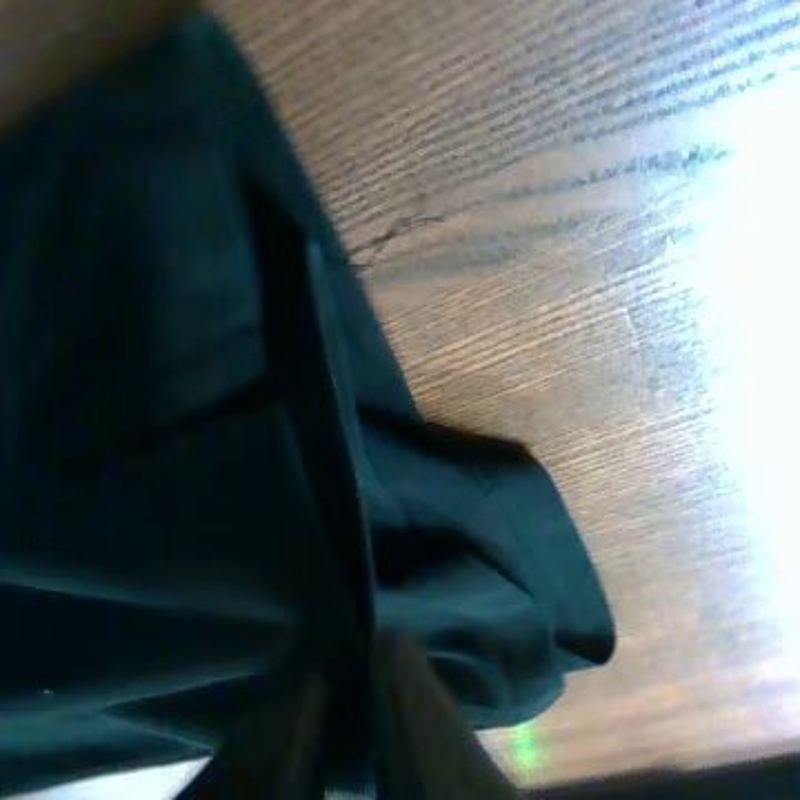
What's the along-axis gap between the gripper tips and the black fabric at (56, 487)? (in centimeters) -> about 11.5 cm
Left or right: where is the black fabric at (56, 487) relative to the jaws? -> left
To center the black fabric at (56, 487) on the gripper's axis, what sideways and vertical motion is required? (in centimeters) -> 9.0 cm left, 4.5 cm down
